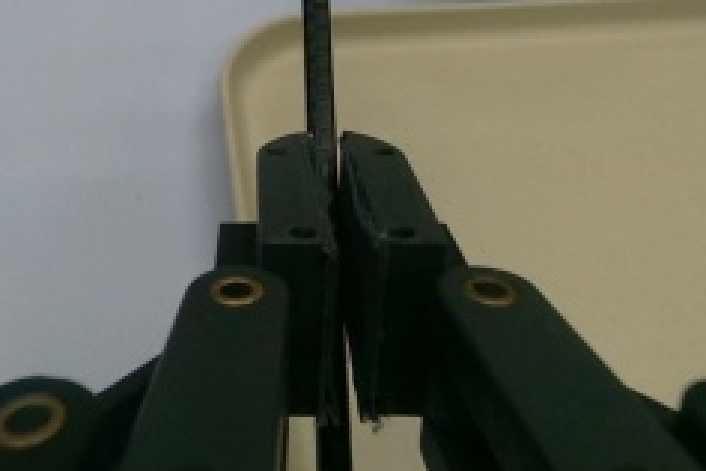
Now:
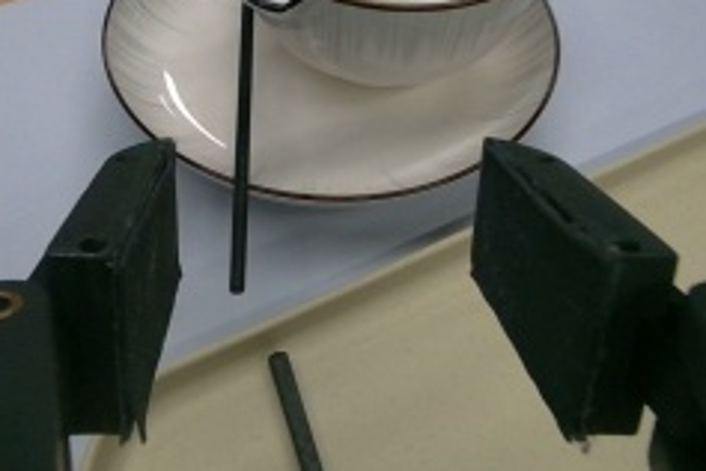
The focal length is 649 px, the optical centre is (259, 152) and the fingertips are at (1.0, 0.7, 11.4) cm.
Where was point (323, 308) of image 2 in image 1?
[449, 15]
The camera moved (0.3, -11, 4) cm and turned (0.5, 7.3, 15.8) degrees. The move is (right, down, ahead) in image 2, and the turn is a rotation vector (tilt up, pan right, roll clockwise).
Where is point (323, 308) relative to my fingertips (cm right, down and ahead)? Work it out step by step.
Match in image 1: (449, 15)
Lens distortion: small
Corrected for the turn = (449, 15) rotated by (-0.5, -7.3, -15.8) degrees = (321, -10)
Disparity in y = -10 − 308 = -318 px
Pixels from centre = -10 − 152 = -162 px
Depth = (focal length × move down − pixels from centre × move ahead) ÷ disparity = (649 × (-11) − (-162) × 4) ÷ (-318) = (-7139 − (-648)) ÷ (-318) = -6491 ÷ (-318) = 20.4 cm
Right of the camera = (x − centre x) × depth ÷ focal length = (323 − 259) × 20.4 ÷ 649 = 2.0 cm
Down from the camera = (y − centre y) × depth ÷ focal length = (308 − 152) × 20.4 ÷ 649 = 4.9 cm
From the fingertips = (right, down, depth) − fingertips = (2.0, 4.9, 20.4) − (1.0, 0.7, 11.4) = (1.0, 4.2, 9.0) cm
Between the fingers? no
